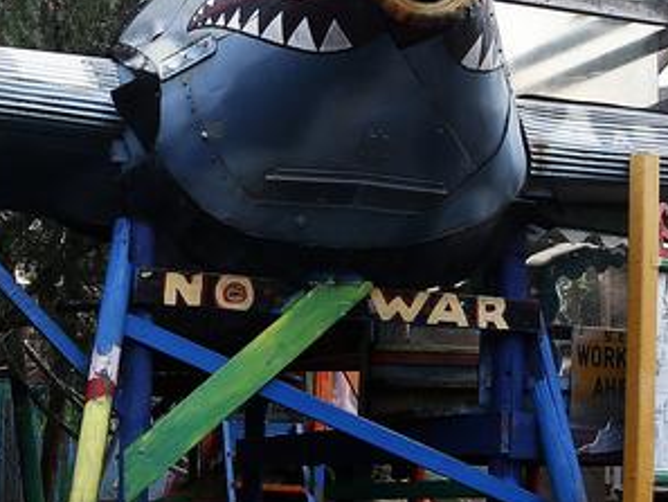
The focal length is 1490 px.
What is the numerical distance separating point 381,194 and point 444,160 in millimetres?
288

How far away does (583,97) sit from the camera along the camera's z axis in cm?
762

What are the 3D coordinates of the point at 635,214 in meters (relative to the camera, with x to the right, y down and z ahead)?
(1.27, -0.15, 6.24)

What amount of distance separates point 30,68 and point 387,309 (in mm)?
1800

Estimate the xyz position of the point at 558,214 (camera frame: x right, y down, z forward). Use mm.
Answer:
(1063, -170, 7013)

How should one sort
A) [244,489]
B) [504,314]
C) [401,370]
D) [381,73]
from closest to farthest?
[381,73] < [504,314] < [401,370] < [244,489]

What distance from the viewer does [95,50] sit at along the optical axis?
31.6 ft

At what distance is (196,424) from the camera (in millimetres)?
5812

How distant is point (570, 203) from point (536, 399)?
3.05 ft

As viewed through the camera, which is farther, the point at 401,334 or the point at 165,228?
the point at 401,334

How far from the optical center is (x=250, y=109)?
18.9 ft

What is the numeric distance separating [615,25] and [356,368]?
2.35 meters

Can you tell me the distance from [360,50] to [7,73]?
145 centimetres

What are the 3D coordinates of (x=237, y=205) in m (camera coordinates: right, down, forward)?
(-0.39, -0.18, 5.97)

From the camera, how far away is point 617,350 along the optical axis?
694cm

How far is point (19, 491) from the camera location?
748 inches

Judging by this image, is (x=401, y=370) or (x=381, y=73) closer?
(x=381, y=73)

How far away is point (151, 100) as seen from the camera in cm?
598

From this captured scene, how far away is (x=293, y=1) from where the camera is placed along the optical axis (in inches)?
221

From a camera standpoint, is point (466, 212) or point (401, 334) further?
point (401, 334)

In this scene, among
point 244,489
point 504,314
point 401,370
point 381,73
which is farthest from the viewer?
point 244,489

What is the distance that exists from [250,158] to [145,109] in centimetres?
50

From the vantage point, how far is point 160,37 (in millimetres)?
6193
